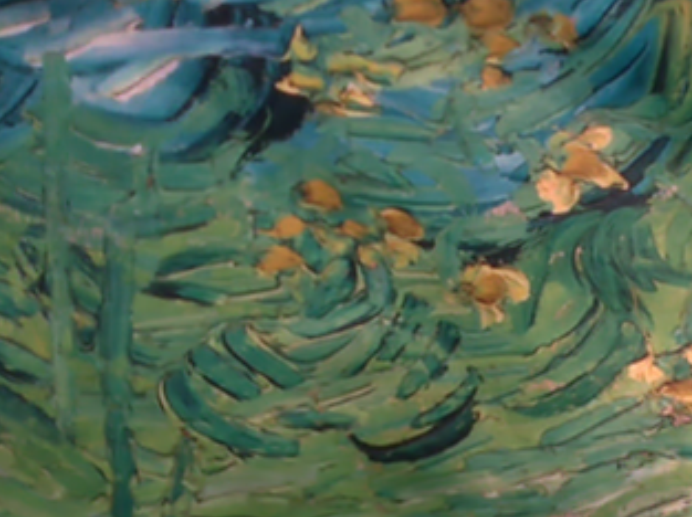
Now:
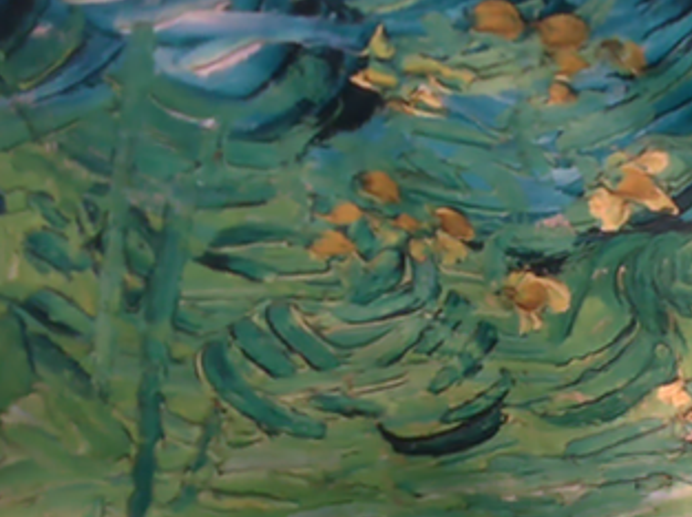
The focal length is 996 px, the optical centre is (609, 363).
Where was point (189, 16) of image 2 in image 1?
[100, 40]
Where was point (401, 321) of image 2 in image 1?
[360, 330]
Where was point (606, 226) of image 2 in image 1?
[557, 208]
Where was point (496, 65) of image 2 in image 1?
[423, 54]
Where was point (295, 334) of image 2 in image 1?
[254, 355]
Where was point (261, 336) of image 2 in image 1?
[221, 361]
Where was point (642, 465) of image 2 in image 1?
[621, 445]
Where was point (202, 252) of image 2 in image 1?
[149, 283]
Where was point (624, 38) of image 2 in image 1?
[552, 11]
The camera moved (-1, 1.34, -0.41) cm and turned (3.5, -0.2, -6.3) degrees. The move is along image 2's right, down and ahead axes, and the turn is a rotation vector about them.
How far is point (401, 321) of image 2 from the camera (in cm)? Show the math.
In image 1: (360, 330)
Lens distortion: small
Corrected for the turn = (360, 330) rotated by (-3.5, 0.2, 6.3) degrees = (366, 364)
Disparity in y = 364 - 321 = 43 px
Pixels from centre = 364 - 363 = 1 px
Depth = (focal length * move down - pixels from centre * move ahead) / disparity = (996 * 1.34 - 1 * (-0.41)) / 43 = (1334.64 - (-0.41)) / 43 = 1335.05 / 43 = 31.0 cm
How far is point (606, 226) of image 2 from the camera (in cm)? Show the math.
In image 1: (557, 208)
Lens distortion: small
Corrected for the turn = (557, 208) rotated by (-3.5, 0.2, 6.3) degrees = (575, 265)
Disparity in y = 265 - 226 = 39 px
Pixels from centre = 265 - 363 = -98 px
Depth = (focal length * move down - pixels from centre * move ahead) / disparity = (996 * 1.34 - (-98) * (-0.41)) / 39 = (1334.64 - 40.18) / 39 = 1294.46 / 39 = 33.2 cm
